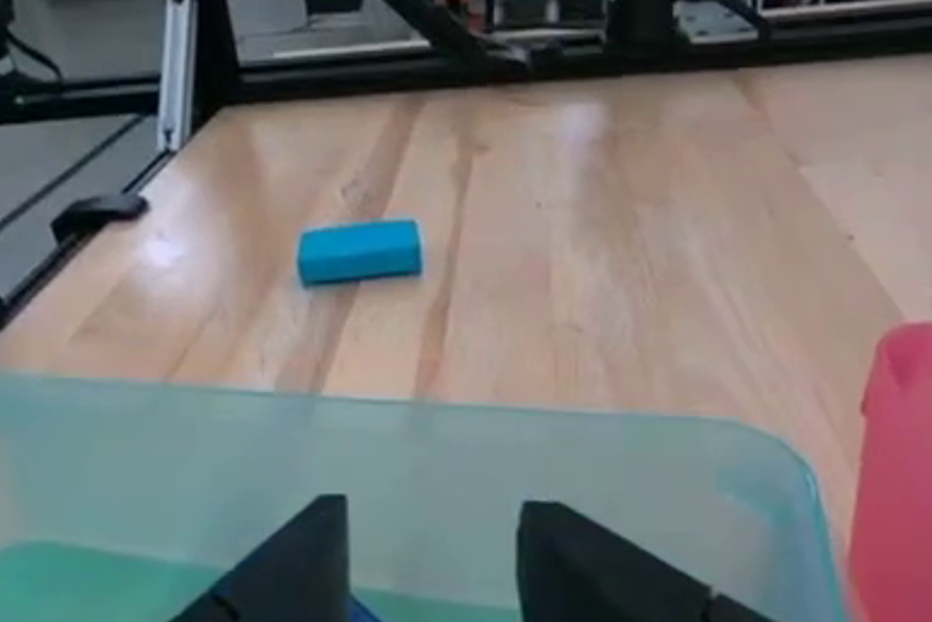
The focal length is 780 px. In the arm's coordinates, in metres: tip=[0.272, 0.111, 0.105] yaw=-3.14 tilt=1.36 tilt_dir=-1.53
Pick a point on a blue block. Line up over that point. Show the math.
Blue block: at (347, 252)
Going straight down, the gripper lands: below the image
Error right in the image ≈ -0.029 m
Error up in the image ≈ 0.284 m
Image right, in the arm's axes = (cos(yaw), sin(yaw)) = (cos(-3.14), sin(-3.14)) = (-1.000, -0.002)
Image up, in the arm's axes = (-sin(yaw), cos(yaw)) = (0.002, -1.000)
Move = error right * image right + error up * image up = -0.029 * (-1.000, -0.002) + 0.284 * (0.002, -1.000) = (0.030, -0.284) m
Target = tip + move = (0.272, 0.111) + (0.030, -0.284) = (0.302, -0.173) m
Length of the move = sqrt(0.030^2 + (-0.284)^2) = 0.286 m
Lined up before moving (within 0.02 m)? 0.286 >= 0.02, so no
